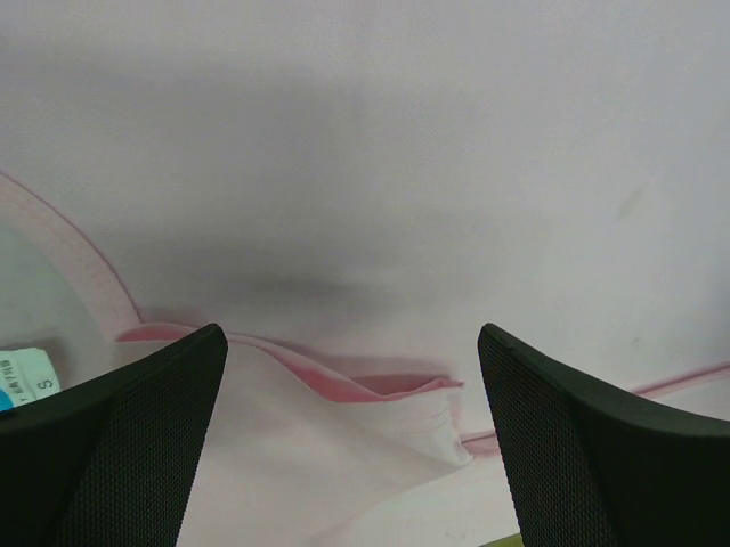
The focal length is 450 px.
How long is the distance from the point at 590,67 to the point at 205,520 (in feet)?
0.833

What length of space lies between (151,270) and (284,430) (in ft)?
0.291

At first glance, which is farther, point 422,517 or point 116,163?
point 422,517

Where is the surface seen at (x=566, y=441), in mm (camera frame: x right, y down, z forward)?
(38, 31, 84)

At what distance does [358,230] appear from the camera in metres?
0.173

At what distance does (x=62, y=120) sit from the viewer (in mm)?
131

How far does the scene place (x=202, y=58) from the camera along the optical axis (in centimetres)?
13.7

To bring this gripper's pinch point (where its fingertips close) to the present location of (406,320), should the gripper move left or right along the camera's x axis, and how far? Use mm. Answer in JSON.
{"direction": "right", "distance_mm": 23}

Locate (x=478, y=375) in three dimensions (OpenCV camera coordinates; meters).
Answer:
(0.054, 0.047, 0.219)

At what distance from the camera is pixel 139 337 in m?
0.160

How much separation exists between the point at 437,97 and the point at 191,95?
0.282 feet

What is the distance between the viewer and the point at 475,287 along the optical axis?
0.200m

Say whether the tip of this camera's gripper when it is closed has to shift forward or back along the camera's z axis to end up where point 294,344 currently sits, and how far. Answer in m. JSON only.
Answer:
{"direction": "forward", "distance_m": 0.032}

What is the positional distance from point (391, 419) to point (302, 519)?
66 mm

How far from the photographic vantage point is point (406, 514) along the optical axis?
0.782 ft

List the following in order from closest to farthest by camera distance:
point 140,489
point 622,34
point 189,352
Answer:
point 140,489, point 189,352, point 622,34

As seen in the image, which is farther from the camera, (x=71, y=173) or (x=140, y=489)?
(x=71, y=173)

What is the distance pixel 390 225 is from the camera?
0.580ft

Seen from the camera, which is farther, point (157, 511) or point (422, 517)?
point (422, 517)

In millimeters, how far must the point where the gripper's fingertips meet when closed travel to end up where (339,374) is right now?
50

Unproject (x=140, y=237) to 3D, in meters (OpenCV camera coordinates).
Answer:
(-0.076, -0.014, 0.149)

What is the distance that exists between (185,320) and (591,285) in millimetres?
189

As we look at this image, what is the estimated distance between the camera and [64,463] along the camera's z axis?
0.237 feet

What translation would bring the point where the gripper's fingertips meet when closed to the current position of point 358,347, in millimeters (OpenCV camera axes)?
(2, 10, 43)

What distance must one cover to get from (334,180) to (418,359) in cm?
9.0

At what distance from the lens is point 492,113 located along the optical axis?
0.570 ft

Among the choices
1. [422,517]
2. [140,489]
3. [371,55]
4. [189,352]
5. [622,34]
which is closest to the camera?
[140,489]
